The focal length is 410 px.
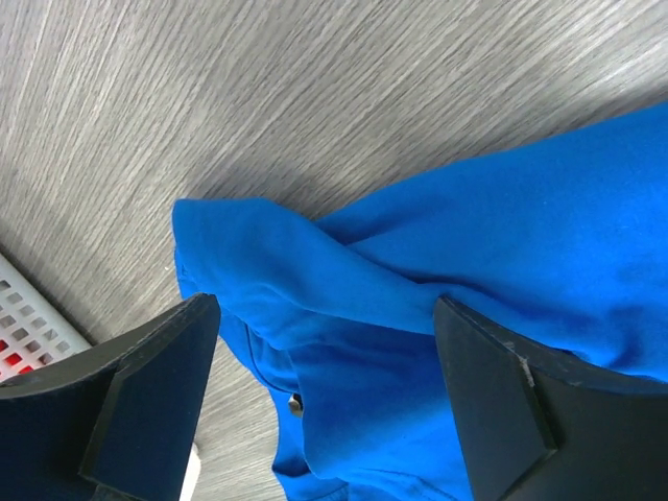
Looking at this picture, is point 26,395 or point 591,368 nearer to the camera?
point 26,395

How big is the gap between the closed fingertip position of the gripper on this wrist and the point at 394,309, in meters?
0.026

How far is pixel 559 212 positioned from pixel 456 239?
3.3 centimetres

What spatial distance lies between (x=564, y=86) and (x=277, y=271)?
118mm

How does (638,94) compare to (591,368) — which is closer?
(591,368)

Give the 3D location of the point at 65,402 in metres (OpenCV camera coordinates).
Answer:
(-0.042, 0.023, 0.064)

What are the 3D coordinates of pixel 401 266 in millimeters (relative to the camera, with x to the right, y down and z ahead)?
(25, 5, 153)

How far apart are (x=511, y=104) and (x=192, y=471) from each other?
0.307m

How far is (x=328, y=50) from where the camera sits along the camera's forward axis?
0.476 ft

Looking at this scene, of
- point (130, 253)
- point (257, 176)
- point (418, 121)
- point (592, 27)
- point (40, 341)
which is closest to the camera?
point (592, 27)

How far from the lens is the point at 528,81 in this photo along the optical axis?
0.129m

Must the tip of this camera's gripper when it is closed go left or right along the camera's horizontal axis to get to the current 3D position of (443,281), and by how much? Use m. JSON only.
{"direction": "right", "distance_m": 0.043}

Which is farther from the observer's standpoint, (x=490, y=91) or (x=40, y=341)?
(x=40, y=341)

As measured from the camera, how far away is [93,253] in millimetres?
245

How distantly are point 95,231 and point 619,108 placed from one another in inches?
9.94

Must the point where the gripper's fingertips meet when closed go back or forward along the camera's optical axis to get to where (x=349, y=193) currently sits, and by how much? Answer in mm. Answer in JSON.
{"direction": "forward", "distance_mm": 19}

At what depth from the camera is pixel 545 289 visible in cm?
13.9

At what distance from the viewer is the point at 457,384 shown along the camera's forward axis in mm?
124

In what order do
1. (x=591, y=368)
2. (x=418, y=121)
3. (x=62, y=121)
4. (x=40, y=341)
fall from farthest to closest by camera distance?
1. (x=40, y=341)
2. (x=62, y=121)
3. (x=418, y=121)
4. (x=591, y=368)

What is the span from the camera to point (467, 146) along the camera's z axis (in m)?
0.144

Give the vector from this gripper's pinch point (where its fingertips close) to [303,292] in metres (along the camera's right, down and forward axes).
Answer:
(-0.009, -0.002, 0.014)

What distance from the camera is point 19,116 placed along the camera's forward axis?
213mm

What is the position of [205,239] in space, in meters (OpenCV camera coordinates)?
(-0.055, -0.006, 0.173)

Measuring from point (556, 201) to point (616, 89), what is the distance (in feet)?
0.122

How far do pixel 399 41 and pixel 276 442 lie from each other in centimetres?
24.6

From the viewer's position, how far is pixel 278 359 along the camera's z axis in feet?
0.668

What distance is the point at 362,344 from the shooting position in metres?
0.180
